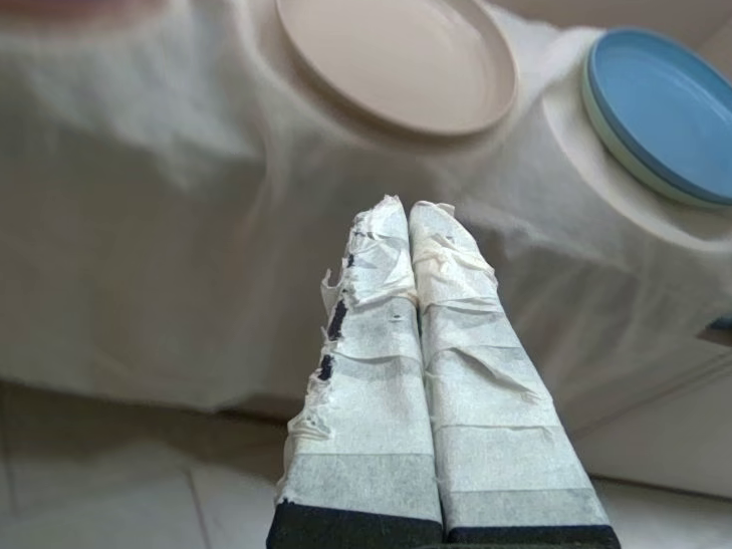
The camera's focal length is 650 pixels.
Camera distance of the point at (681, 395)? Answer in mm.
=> I'd estimate 694 millimeters.
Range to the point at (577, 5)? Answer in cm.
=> Estimated at 70.3 centimeters.
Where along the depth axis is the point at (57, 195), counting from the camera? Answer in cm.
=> Somewhere near 40.0 centimeters.
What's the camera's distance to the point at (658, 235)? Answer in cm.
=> About 51.9 centimeters.
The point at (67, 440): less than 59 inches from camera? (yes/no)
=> Yes
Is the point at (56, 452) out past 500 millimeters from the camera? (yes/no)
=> Yes
